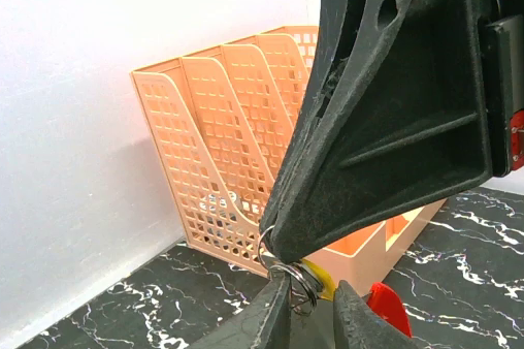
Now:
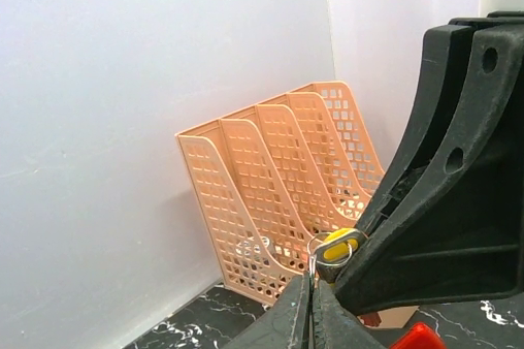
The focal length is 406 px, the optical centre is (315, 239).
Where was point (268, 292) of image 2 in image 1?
[235, 251]
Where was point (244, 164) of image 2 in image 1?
[209, 110]
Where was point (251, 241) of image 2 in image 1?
[216, 194]
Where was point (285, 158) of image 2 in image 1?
[254, 106]
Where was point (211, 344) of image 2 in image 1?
[173, 305]
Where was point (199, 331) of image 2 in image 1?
[160, 292]
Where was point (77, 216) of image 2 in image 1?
[15, 161]
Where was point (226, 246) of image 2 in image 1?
[189, 200]
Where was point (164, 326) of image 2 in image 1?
[121, 287]
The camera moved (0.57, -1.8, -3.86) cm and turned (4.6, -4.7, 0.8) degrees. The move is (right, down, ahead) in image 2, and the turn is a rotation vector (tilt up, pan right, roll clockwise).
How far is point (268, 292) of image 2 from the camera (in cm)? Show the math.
Same point in image 1: (235, 251)
Lens distortion: small
Corrected for the turn = (235, 251) rotated by (-4.6, 4.7, -0.8) degrees = (269, 284)
Disparity in y = 284 - 292 = -8 px, too small to triangulate
Estimated depth ≈ 64.4 cm
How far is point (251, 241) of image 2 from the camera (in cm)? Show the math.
Same point in image 1: (216, 194)
Lens distortion: small
Corrected for the turn = (216, 194) rotated by (-4.6, 4.7, -0.8) degrees = (251, 228)
Disparity in y = 228 - 241 = -13 px
Pixels from centre = 228 - 239 = -11 px
Depth = (focal length × move down - pixels from centre × move ahead) / disparity = (406 × (-1.8) - (-11) × (-3.86)) / (-13) = (-730.8 - 42.46) / (-13) = -773.26 / (-13) = 59.5 cm
